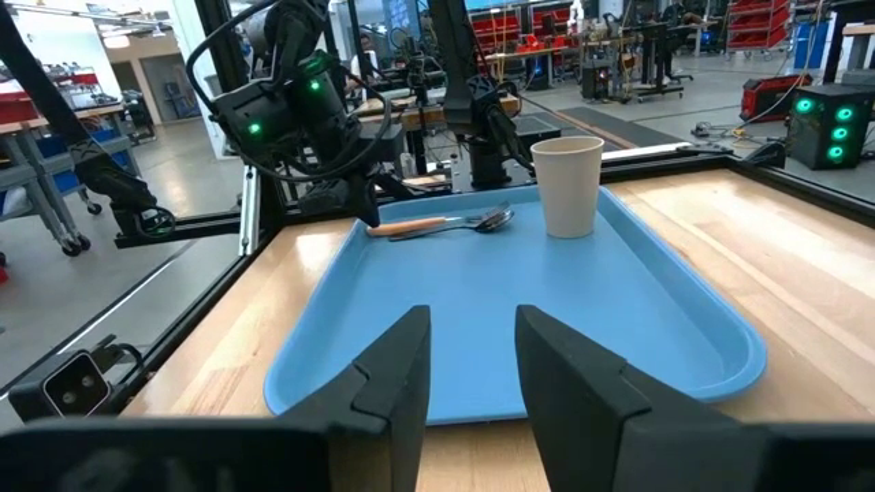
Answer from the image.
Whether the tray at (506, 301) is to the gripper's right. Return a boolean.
True
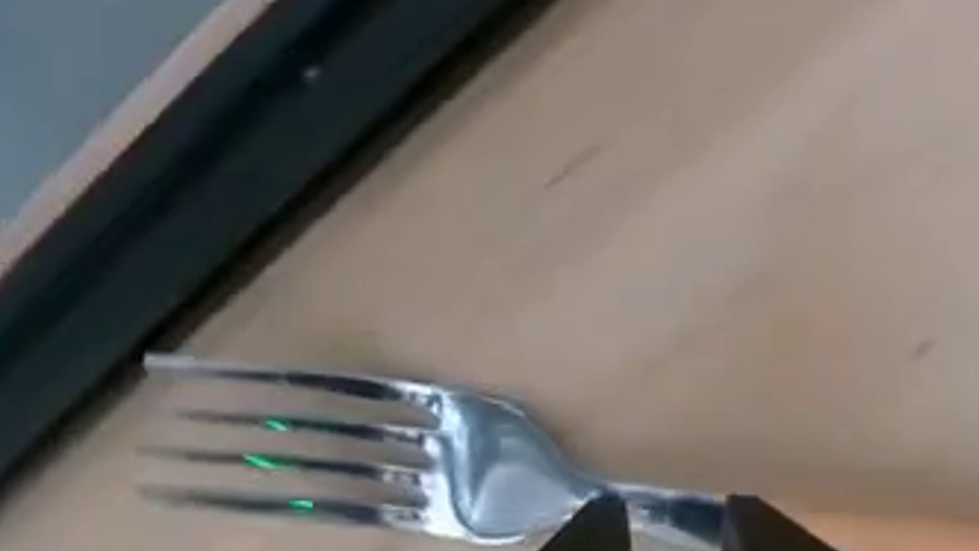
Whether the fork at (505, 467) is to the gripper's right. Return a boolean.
False
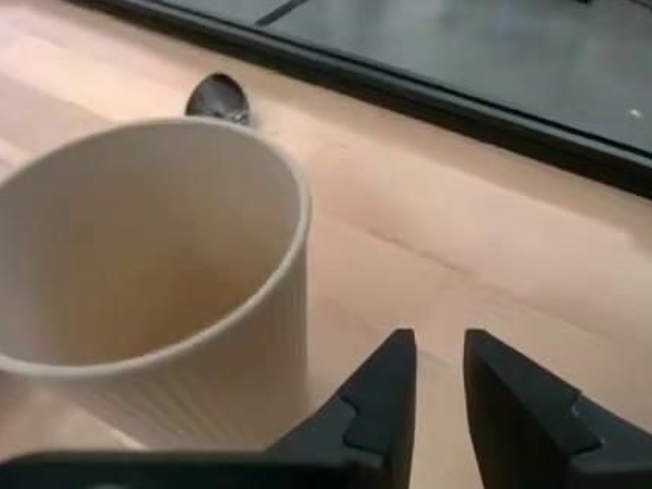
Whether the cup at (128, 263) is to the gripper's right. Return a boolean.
False
